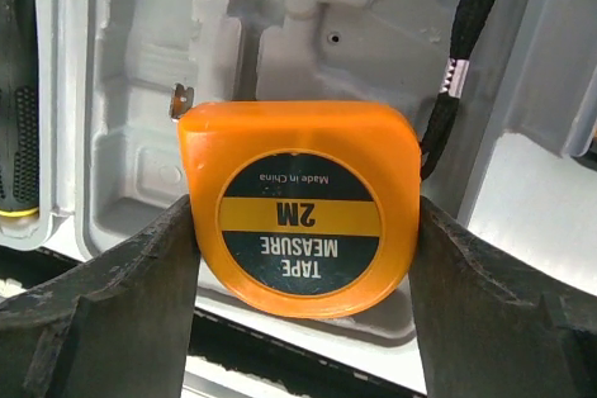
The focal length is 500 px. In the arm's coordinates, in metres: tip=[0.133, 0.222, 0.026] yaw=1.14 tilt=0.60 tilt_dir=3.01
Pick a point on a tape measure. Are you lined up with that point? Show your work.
Tape measure: at (306, 186)
Going straight down, the gripper lands at: (305, 203)
Gap right in the picture ≈ 0.005 m
Gap up in the picture ≈ 0.018 m
Picture right, in the arm's axes = (cos(yaw), sin(yaw)) = (cos(1.14), sin(1.14)) = (0.418, 0.909)
Picture up, in the arm's axes = (-sin(yaw), cos(yaw)) = (-0.909, 0.418)
Move = gap right × picture right + gap up × picture up = 0.005 × (0.418, 0.909) + 0.018 × (-0.909, 0.418) = (-0.014, 0.012) m
New position = tip + move = (0.133, 0.222) + (-0.014, 0.012) = (0.119, 0.234) m
Distance to move = √((-0.014)² + 0.012²) = 0.018 m
Lined up (within 0.02 m)? 0.018 < 0.02, so yes
